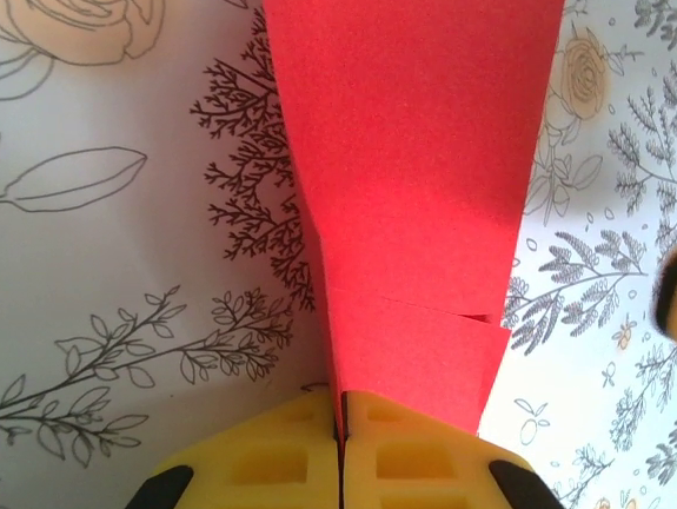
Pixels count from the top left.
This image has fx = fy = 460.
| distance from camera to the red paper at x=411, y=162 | 105 millimetres |
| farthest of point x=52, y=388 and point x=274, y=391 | point x=274, y=391 |
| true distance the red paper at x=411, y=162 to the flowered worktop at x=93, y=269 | 69 millimetres |
